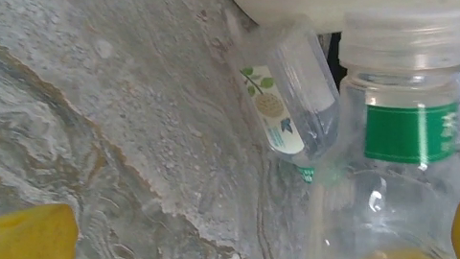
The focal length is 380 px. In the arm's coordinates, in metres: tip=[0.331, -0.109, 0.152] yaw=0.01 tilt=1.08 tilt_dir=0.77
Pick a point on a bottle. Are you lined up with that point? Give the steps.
Bottle: pixel (278, 62)
Going straight down, the gripper lands at: (28, 193)
Offset right in the image ≈ 0.131 m
Offset up in the image ≈ 0.081 m
Image right, in the arm's axes = (cos(yaw), sin(yaw)) = (cos(0.01), sin(0.01)) = (1.000, 0.010)
Image up, in the arm's axes = (-sin(yaw), cos(yaw)) = (-0.010, 1.000)
Move = offset right · image right + offset up · image up = 0.131 · (1.000, 0.010) + 0.081 · (-0.010, 1.000) = (0.130, 0.082) m
Target = tip + move = (0.331, -0.109) + (0.130, 0.082) = (0.461, -0.027) m
Distance to move = √(0.130² + 0.082²) = 0.154 m
Lined up (within 0.02 m)? 0.154 ≥ 0.02, so no
